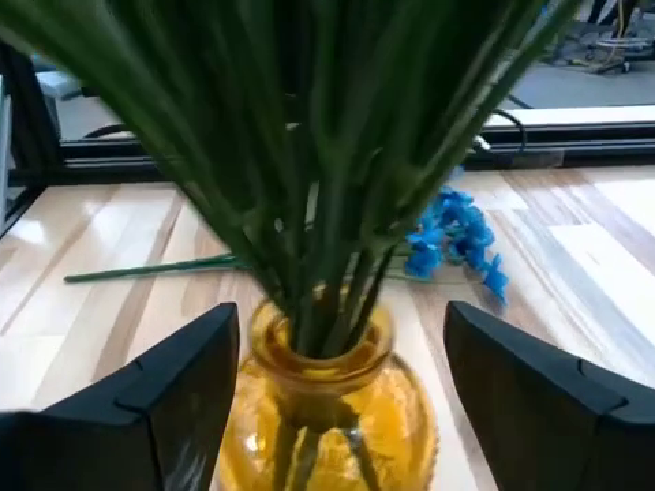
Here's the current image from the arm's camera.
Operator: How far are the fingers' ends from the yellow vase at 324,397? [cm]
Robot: 1.9 cm
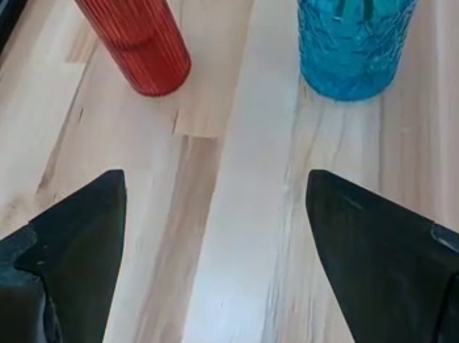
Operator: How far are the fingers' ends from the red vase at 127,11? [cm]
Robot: 17.3 cm
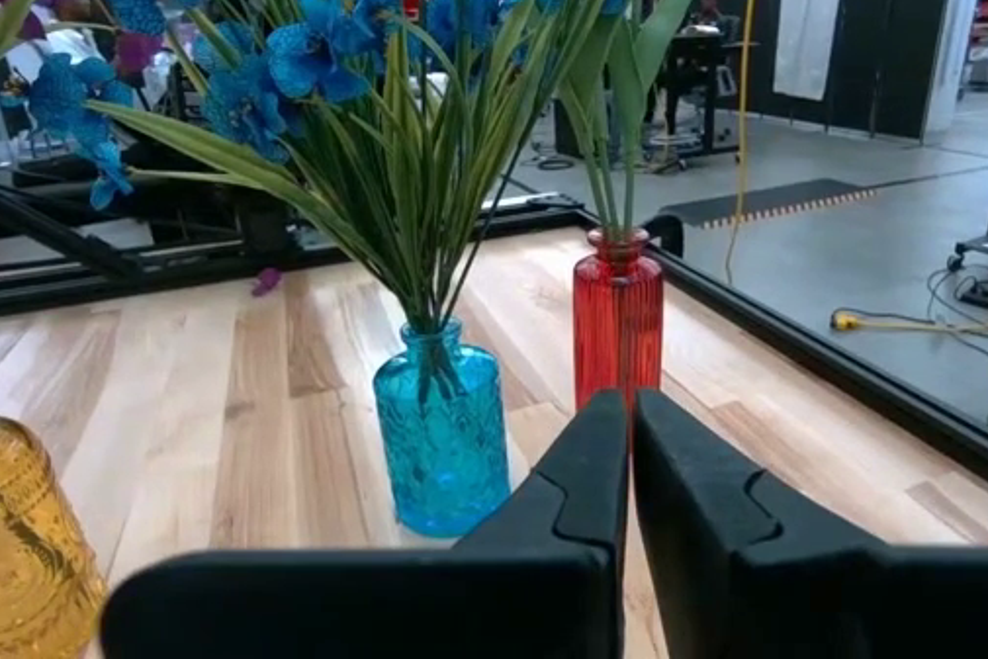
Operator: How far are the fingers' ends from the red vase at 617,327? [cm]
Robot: 25.1 cm
